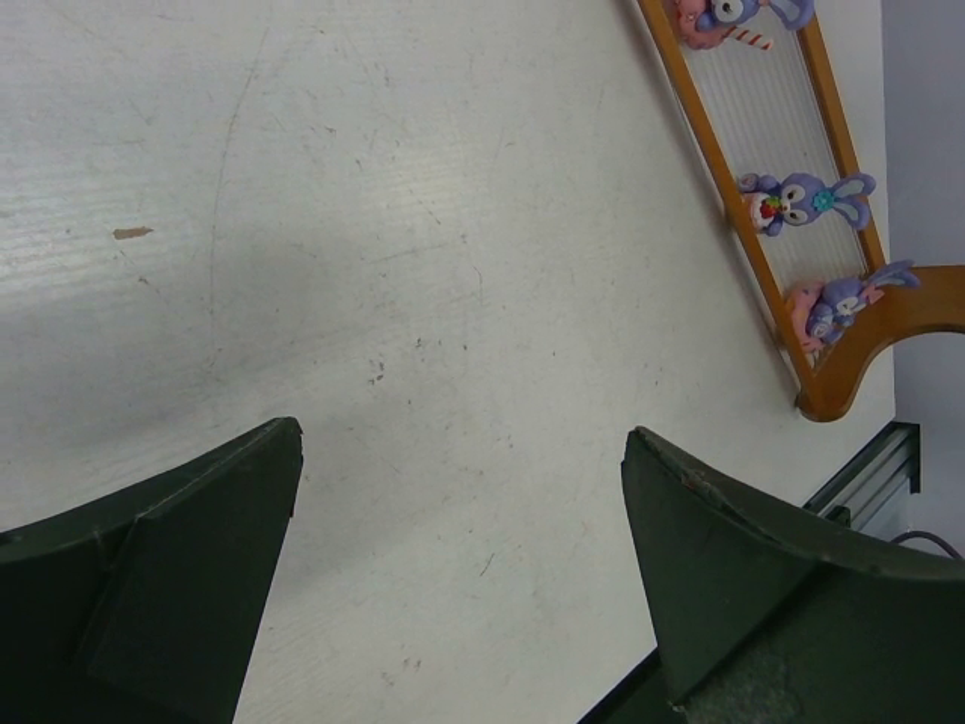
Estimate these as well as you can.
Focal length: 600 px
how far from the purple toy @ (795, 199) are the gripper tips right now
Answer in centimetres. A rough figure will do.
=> 37 cm
